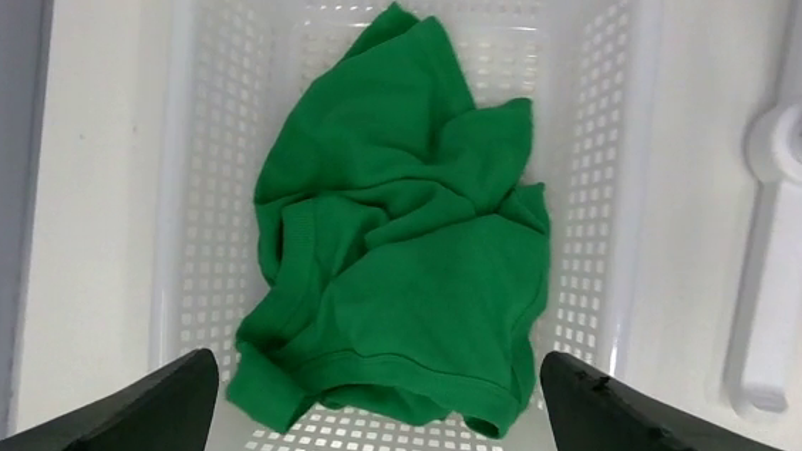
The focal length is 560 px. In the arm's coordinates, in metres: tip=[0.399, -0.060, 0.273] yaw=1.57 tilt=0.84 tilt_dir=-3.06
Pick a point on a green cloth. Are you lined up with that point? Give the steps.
Green cloth: pixel (404, 255)
Spot straight below the gripper: (414, 314)
Offset right in the image ≈ -0.006 m
Offset up in the image ≈ 0.035 m
Image right, in the arm's axes = (cos(yaw), sin(yaw)) = (cos(1.57), sin(1.57)) = (0.001, 1.000)
Image up, in the arm's axes = (-sin(yaw), cos(yaw)) = (-1.000, 0.001)
Move = offset right · image right + offset up · image up = -0.006 · (0.001, 1.000) + 0.035 · (-1.000, 0.001) = (-0.035, -0.006) m
Goal = tip + move = (0.399, -0.060) + (-0.035, -0.006) = (0.364, -0.066) m
Length of the move = √((-0.035)² + (-0.006)²) = 0.036 m
Lined up (within 0.02 m)? 0.036 ≥ 0.02, so no
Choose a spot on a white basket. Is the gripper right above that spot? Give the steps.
White basket: pixel (552, 22)
Spot straight below the gripper: (414, 314)
Offset right in the image ≈ 0.088 m
Offset up in the image ≈ 0.196 m
Image right, in the arm's axes = (cos(yaw), sin(yaw)) = (cos(1.57), sin(1.57)) = (0.001, 1.000)
Image up, in the arm's axes = (-sin(yaw), cos(yaw)) = (-1.000, 0.001)
Move = offset right · image right + offset up · image up = 0.088 · (0.001, 1.000) + 0.196 · (-1.000, 0.001) = (-0.196, 0.088) m
Goal = tip + move = (0.399, -0.060) + (-0.196, 0.088) = (0.203, 0.028) m
Length of the move = √((-0.196)² + 0.088²) = 0.215 m
Lined up (within 0.02 m)? 0.215 ≥ 0.02, so no
